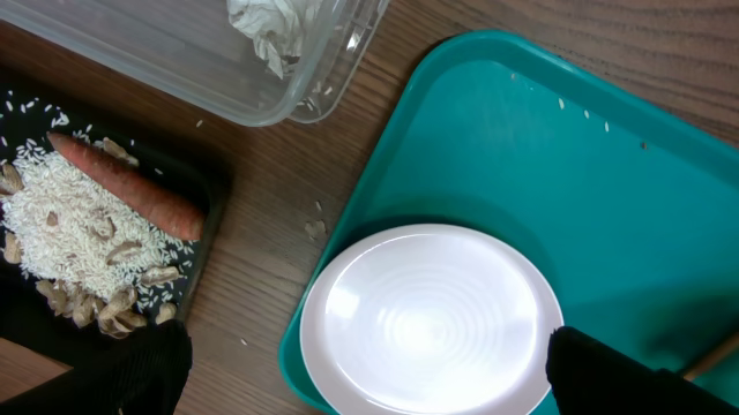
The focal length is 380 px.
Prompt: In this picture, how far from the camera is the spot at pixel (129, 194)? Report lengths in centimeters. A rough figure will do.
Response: Approximately 26 cm.

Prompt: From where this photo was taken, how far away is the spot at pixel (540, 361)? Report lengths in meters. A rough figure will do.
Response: Approximately 0.28 m.

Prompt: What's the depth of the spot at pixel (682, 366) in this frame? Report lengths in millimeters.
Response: Approximately 279 mm.

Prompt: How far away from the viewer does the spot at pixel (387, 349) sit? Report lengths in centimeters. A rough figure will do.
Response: Approximately 30 cm.

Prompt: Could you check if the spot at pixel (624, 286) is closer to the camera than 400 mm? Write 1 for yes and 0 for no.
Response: 1

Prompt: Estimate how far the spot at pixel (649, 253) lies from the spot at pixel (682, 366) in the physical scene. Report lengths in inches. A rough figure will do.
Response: Approximately 4 in.

